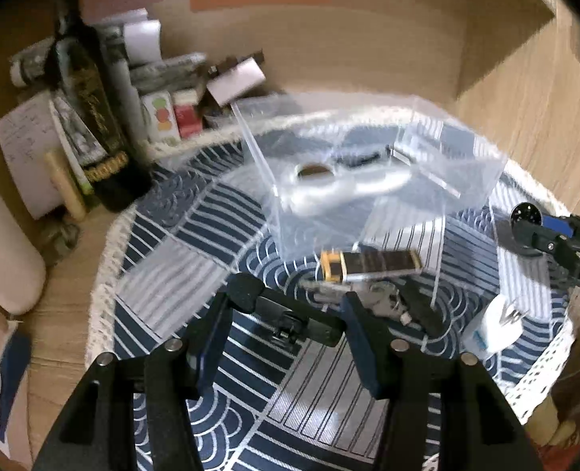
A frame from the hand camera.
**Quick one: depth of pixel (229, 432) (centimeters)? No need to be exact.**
Around 9 centimeters.

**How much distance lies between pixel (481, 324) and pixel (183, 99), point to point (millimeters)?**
Around 352 millimeters.

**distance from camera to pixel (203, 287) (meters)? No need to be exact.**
Around 0.16 meters.

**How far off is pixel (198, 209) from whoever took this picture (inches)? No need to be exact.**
Around 8 inches.

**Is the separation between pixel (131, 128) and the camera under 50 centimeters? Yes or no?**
Yes.

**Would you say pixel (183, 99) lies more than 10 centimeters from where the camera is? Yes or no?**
Yes.

